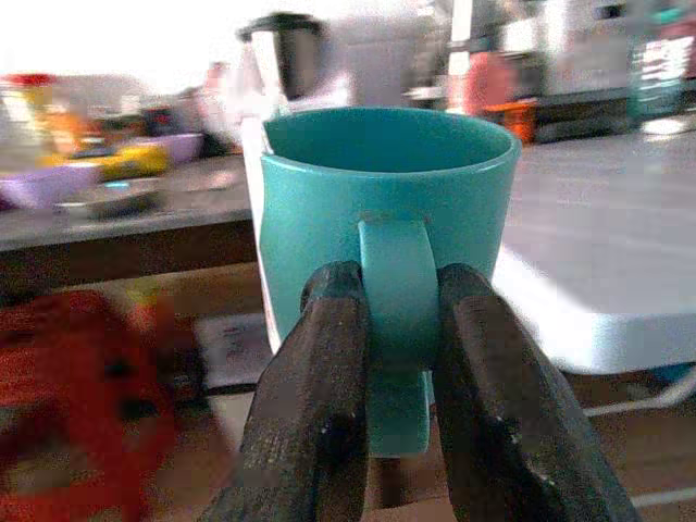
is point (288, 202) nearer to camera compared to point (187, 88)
Yes.
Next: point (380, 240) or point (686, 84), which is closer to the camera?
Point (380, 240).
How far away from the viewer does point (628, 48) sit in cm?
89.0 centimeters.
